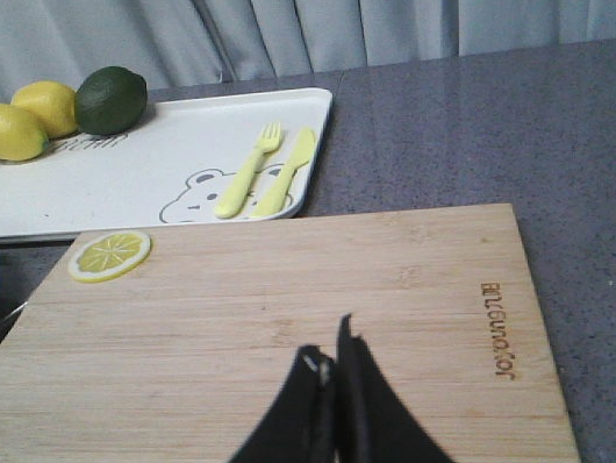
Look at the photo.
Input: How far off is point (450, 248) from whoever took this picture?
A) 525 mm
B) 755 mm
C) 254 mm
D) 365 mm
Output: D)
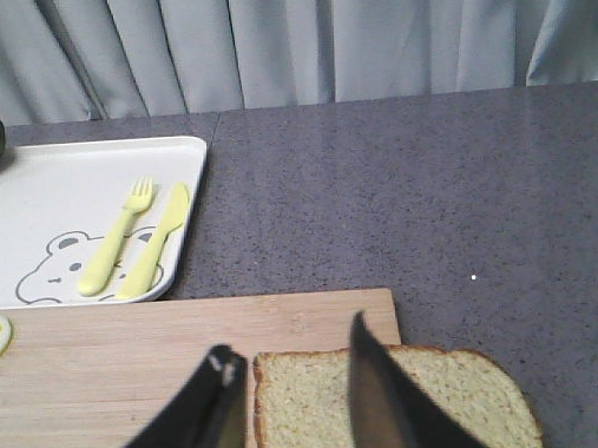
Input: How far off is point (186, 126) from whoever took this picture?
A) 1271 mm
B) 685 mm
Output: B)
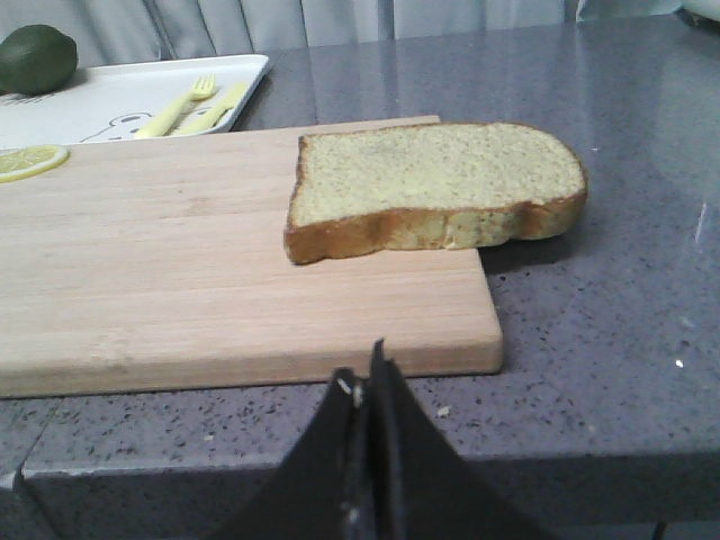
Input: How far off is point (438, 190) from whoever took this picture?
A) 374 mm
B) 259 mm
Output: B)
